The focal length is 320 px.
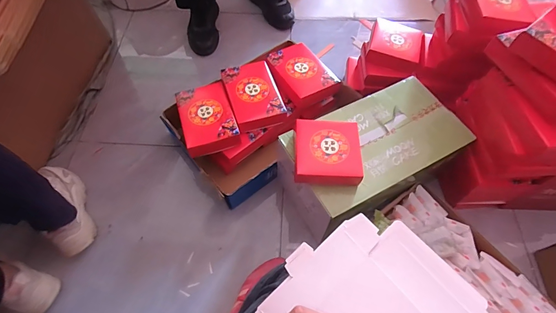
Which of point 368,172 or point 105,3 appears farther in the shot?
point 105,3

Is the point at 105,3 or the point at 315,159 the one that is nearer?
the point at 315,159

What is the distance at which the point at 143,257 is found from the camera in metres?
0.79

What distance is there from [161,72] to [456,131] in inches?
36.98

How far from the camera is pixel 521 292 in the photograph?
667 millimetres

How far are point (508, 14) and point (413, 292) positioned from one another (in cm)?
63.7

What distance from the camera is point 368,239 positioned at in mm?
371

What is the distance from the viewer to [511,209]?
0.84 metres

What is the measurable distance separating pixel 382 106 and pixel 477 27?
24.4 cm

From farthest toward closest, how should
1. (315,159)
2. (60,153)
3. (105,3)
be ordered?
(105,3), (60,153), (315,159)

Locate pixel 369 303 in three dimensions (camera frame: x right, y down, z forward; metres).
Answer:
(0.098, 0.158, 0.343)

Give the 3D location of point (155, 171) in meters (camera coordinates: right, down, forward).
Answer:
(-0.342, 0.041, 0.889)

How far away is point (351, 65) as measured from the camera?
3.276 feet

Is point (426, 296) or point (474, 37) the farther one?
point (474, 37)

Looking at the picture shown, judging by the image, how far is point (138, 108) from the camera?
1.12 metres

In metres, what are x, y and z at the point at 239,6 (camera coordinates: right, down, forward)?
(-0.151, -0.595, 1.270)

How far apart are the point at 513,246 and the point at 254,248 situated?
660 millimetres

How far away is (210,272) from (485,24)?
2.651 feet

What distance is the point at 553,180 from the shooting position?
2.299 feet

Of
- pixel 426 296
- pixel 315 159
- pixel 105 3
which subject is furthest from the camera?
pixel 105 3

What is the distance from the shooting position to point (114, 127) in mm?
1092

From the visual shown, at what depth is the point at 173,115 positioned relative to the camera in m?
0.90

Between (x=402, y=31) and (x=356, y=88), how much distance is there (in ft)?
0.64
